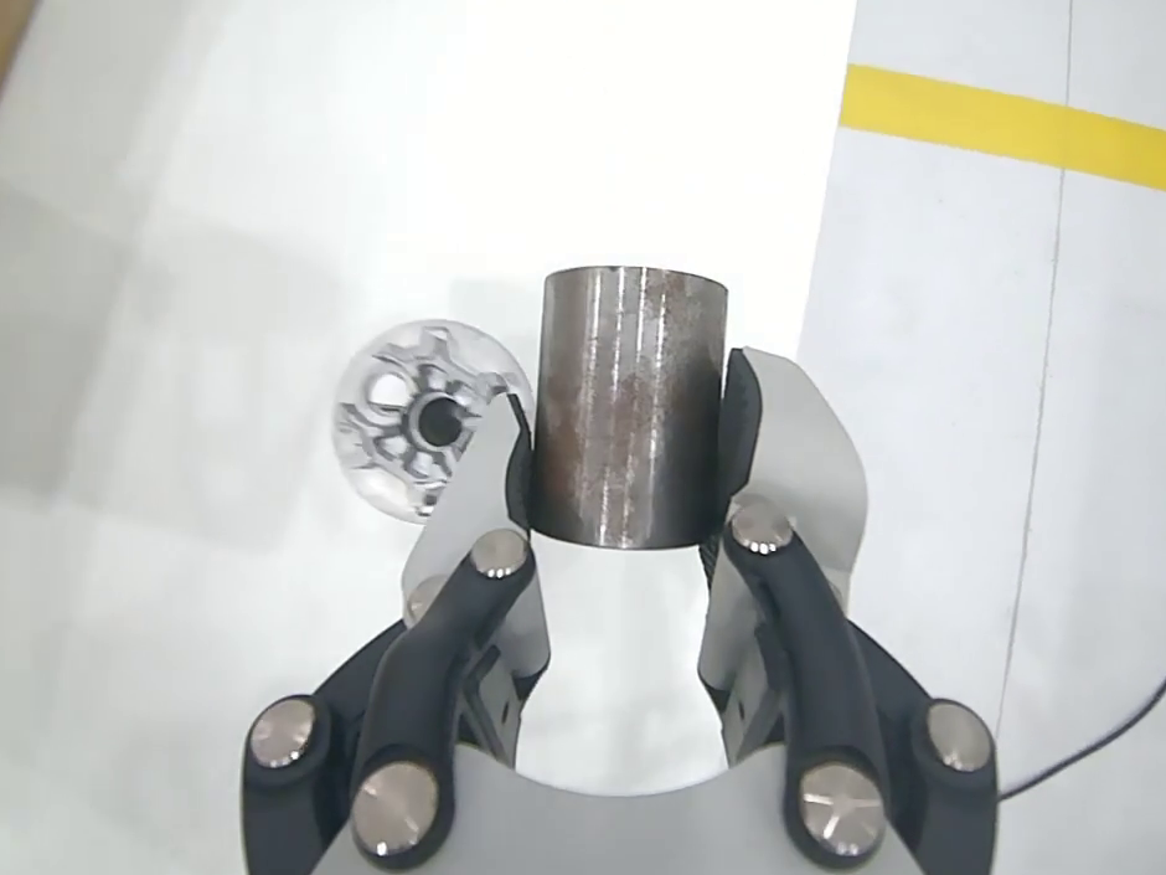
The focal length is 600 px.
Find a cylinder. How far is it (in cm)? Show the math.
Position in the image: (634, 343)
Endpoints: (623, 547), (634, 267)
Size in the image = sqrt((634 - 623)^2 + (547 - 267)^2) = 280 px
True size ≈ 4.9 cm
Depth = focal length * true size / size in the image = 600 * 4.9 / 280 = 10.5 cm
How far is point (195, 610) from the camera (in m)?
0.220
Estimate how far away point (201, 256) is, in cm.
22.5
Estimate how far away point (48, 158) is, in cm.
22.6
